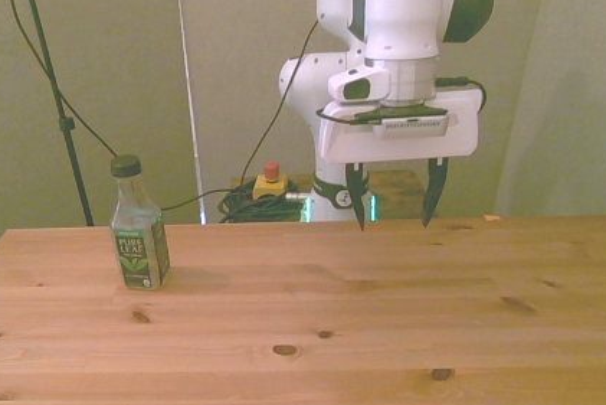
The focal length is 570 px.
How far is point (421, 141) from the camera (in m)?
0.710
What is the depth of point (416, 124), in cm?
70.3
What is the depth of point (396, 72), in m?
0.650
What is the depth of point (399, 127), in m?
0.705
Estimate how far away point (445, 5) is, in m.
0.693
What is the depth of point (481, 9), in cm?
69.6
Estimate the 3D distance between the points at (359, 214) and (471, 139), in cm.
16.6
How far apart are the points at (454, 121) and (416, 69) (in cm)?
9.4
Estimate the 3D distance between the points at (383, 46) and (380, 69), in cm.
2.5
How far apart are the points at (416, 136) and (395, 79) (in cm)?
8.4
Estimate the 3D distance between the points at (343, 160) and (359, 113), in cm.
6.3
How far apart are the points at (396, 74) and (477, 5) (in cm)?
14.9
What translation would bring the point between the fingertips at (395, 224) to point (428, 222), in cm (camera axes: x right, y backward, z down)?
4.2, 1.2, -0.1
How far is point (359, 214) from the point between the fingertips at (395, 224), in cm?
5.7
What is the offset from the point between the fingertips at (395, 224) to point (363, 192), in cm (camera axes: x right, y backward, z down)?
-4.9, 3.2, -3.9
